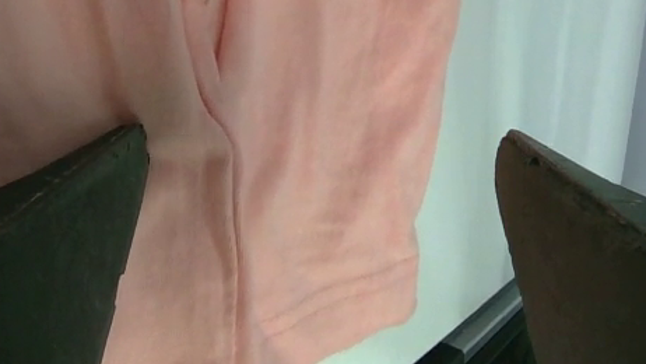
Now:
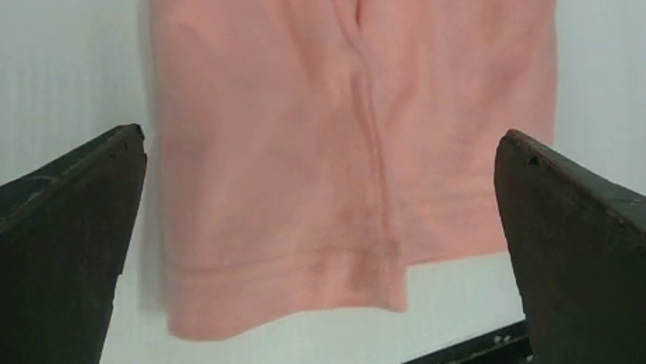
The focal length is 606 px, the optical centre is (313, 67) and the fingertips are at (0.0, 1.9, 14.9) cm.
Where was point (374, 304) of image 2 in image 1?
out of view
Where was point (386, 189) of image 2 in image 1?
[242, 315]
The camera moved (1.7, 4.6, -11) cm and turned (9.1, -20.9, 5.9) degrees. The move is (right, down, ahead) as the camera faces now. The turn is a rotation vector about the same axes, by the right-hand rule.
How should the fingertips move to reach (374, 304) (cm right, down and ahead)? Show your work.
Match in image 1: out of view, so can't triangulate
Depth ≈ 25.9 cm
Right of the camera = (x - centre x) * depth / focal length = (374 - 313) * 25.9 / 606 = 2.6 cm
Down from the camera = (y - centre y) * depth / focal length = (304 - 67) * 25.9 / 606 = 10.1 cm
From the fingertips = (right, down, depth) - fingertips = (2.6, 10.1, 25.9) - (0.0, 1.9, 14.9) = (2.6, 8.2, 11.0) cm
Between the fingers? no
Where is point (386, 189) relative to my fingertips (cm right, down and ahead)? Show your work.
Match in image 1: (242, 315)
Lens distortion: small
With the camera's turn undone = (242, 315) rotated by (-9.1, 20.9, -5.9) degrees = (505, 443)
Parallax in y = 443 - 189 = 254 px
Pixels from centre = 443 - 67 = 376 px
Depth = (focal length * move down - pixels from centre * move ahead) / parallax = (606 * 4.6 - 376 * (-11)) / 254 = (2787.6 - (-4136)) / 254 = 6923.6 / 254 = 27.3 cm
Right of the camera = (x - centre x) * depth / focal length = (386 - 313) * 27.3 / 606 = 3.3 cm
Down from the camera = (y - centre y) * depth / focal length = (189 - 67) * 27.3 / 606 = 5.5 cm
From the fingertips = (right, down, depth) - fingertips = (3.3, 5.5, 27.3) - (0.0, 1.9, 14.9) = (3.3, 3.6, 12.4) cm
Between the fingers? no
